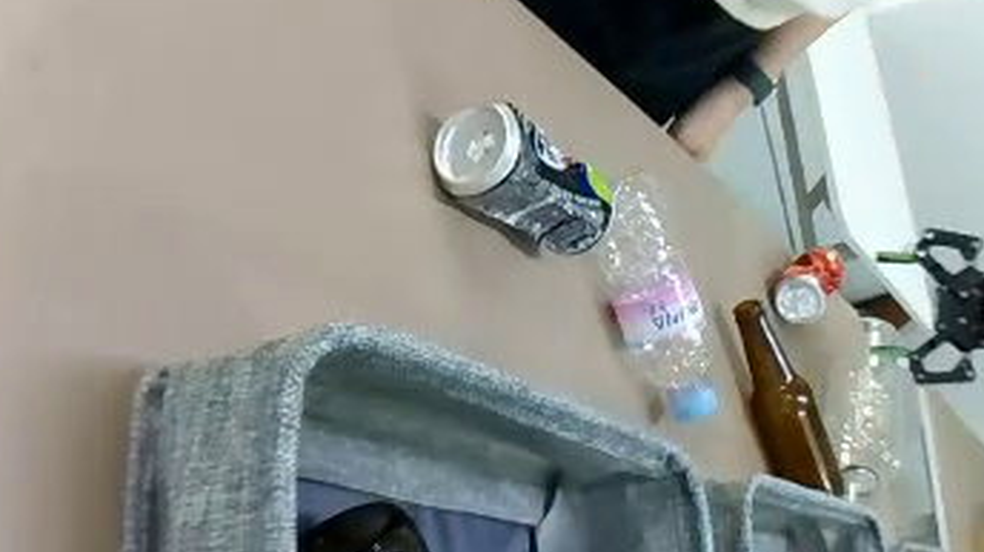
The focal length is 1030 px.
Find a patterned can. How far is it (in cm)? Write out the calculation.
Location: (499, 161)
Edges: (490, 219), (551, 143)
Apparent size = √((551 − 490)² + (219 − 143)²) = 97 px
Physical size ≈ 5.1 cm
Distance = focal length × physical size / apparent size = 1030 × 5.1 / 97 = 54.2 cm
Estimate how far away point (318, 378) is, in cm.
34.7
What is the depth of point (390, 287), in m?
0.474
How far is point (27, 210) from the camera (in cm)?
30.6
